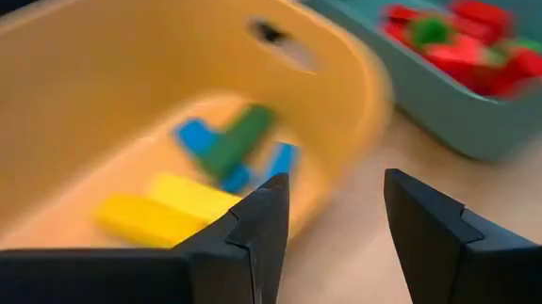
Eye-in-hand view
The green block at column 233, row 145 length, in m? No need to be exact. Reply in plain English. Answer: My estimate is 0.07 meters.
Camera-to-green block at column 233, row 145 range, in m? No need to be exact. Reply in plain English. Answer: The green block at column 233, row 145 sits about 0.23 meters away.
